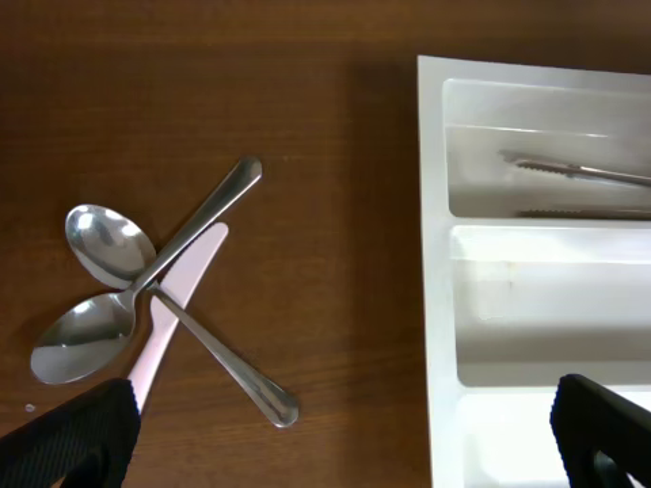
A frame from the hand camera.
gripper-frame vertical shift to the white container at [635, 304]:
11.1 centimeters down
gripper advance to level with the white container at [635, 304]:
20.3 centimeters
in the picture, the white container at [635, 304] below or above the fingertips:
above
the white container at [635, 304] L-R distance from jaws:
21.4 centimeters right
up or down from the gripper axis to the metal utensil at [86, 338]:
down
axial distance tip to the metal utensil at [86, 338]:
14.3 centimeters
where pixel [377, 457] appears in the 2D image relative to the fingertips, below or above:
below
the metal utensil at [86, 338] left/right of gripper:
left
